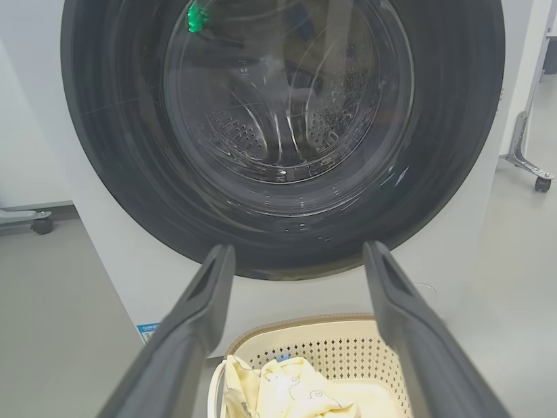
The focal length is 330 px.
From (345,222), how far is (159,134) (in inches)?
10.33

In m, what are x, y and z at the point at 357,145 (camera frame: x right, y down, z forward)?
(0.111, -0.090, 0.469)

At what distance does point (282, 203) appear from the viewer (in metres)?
0.474

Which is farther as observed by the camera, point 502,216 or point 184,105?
point 502,216

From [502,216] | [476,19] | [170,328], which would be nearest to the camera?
[170,328]

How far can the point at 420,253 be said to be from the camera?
1.723 ft

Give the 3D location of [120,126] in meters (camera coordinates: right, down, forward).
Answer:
(-0.176, -0.091, 0.375)

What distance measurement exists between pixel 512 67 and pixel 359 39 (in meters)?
0.192

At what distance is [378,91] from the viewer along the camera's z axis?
0.429 metres

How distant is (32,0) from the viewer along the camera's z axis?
320mm

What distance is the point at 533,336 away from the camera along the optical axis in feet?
1.954

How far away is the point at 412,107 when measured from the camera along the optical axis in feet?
1.341

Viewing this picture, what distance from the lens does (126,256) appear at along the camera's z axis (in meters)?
0.474

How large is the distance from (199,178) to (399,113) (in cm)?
27.4

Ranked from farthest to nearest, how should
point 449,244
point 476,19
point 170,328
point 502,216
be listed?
point 502,216 → point 449,244 → point 476,19 → point 170,328

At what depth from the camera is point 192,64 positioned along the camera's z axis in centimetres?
39.9

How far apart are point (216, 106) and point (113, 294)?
23.44 inches

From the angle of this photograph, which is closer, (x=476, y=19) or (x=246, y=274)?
(x=476, y=19)

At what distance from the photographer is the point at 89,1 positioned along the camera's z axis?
313 millimetres

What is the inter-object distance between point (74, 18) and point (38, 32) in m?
0.051

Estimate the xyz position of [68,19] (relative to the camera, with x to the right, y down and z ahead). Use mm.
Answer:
(-198, -178, 315)

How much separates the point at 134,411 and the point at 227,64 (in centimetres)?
41.5
